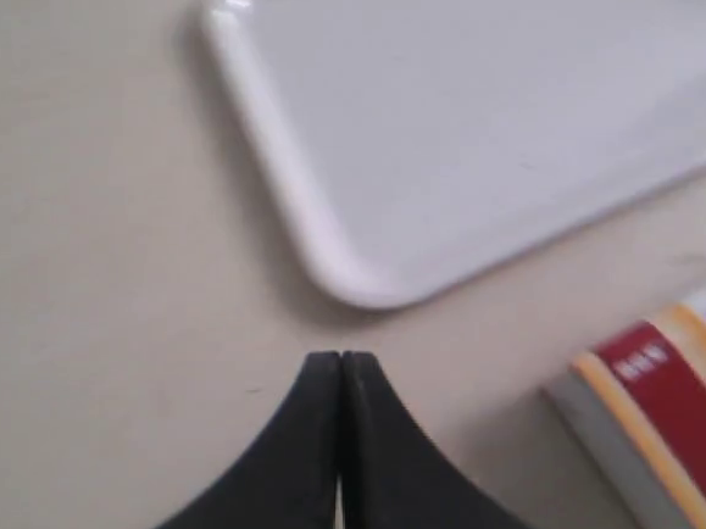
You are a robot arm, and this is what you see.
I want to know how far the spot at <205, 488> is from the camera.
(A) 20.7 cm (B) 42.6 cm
A
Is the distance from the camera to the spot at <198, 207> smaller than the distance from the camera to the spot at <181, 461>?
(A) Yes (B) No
B
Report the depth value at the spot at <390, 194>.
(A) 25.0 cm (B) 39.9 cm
A
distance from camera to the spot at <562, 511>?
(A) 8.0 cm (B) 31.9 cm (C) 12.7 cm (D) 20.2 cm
D
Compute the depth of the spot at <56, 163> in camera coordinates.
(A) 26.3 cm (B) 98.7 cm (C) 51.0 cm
A
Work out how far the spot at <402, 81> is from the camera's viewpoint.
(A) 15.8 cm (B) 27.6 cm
B
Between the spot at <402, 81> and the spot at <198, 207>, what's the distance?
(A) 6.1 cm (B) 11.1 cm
B
